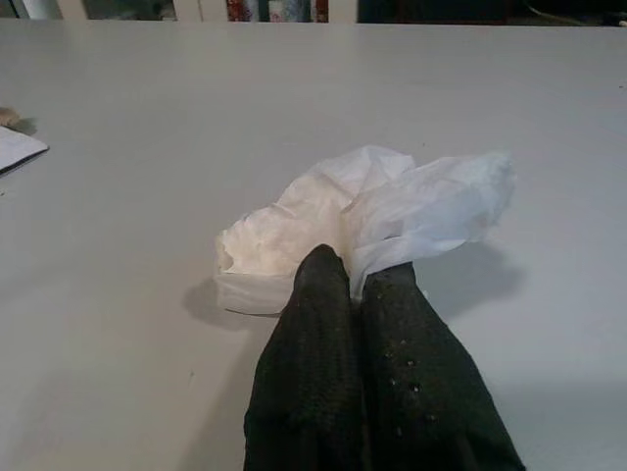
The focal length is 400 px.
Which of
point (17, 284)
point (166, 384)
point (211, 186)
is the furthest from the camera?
point (211, 186)

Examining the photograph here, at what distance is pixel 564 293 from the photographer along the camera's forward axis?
13.6cm

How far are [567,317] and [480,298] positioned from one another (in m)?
0.027

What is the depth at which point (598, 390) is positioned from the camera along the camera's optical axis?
0.109 m

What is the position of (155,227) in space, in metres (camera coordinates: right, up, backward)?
(-0.072, 0.003, -0.177)

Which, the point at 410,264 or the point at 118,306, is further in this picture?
the point at 118,306

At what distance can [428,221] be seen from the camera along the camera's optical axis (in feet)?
0.318

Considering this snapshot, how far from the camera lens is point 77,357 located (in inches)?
4.85

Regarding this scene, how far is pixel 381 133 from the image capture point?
248mm

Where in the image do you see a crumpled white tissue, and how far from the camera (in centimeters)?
[362,220], 9.6 centimeters

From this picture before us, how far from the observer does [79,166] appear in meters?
0.226

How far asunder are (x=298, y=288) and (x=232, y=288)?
2.12 inches

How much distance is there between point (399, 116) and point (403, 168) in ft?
0.526

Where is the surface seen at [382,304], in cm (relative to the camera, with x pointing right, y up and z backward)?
(1.1, -1.2, -6.9)

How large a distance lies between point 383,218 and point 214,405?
0.230ft

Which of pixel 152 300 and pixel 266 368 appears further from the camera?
pixel 152 300

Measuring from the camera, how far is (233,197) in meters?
0.194

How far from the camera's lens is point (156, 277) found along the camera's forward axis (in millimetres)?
150
